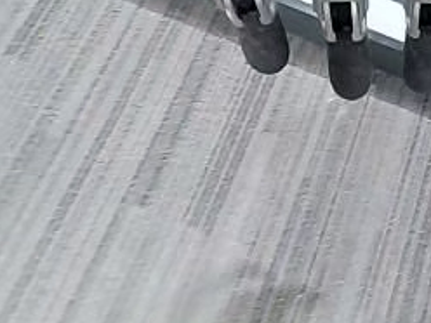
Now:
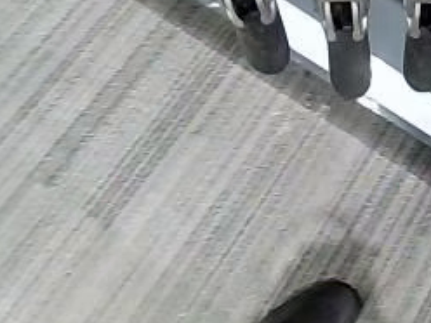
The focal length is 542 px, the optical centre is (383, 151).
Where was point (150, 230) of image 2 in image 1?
[247, 226]
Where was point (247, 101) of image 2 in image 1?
[302, 93]
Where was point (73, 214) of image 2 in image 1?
[175, 227]
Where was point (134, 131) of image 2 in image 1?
[209, 139]
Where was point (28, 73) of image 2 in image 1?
[94, 105]
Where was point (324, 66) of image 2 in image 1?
[398, 37]
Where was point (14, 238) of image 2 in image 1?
[122, 262]
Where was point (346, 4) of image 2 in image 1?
on the gripper
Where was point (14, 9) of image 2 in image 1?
[64, 47]
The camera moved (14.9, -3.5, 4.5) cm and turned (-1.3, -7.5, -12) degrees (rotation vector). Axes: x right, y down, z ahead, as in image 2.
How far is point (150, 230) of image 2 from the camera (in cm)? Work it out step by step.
Same point in image 1: (247, 226)
Lens distortion: small
Without the rotation = (247, 226) rotated by (1.3, 7.5, 12) degrees = (309, 190)
Parallax in x = 309 - 150 = 159 px
Pixels from centre = 309 - 383 = -74 px
Depth = (focal length · move right - pixels from centre · move ahead) / parallax = (542 · 14.9 - (-74) · 4.5) / 159 = (8075.8 - (-333)) / 159 = 8408.8 / 159 = 52.9 cm
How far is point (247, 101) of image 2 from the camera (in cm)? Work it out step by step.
Same point in image 1: (302, 93)
Lens distortion: small
Without the rotation = (302, 93) rotated by (1.3, 7.5, 12) degrees = (388, 73)
Parallax in x = 388 - 247 = 141 px
Pixels from centre = 388 - 383 = 5 px
Depth = (focal length · move right - pixels from centre · move ahead) / parallax = (542 · 14.9 - 5 · 4.5) / 141 = (8075.8 - 22.5) / 141 = 8053.3 / 141 = 57.1 cm
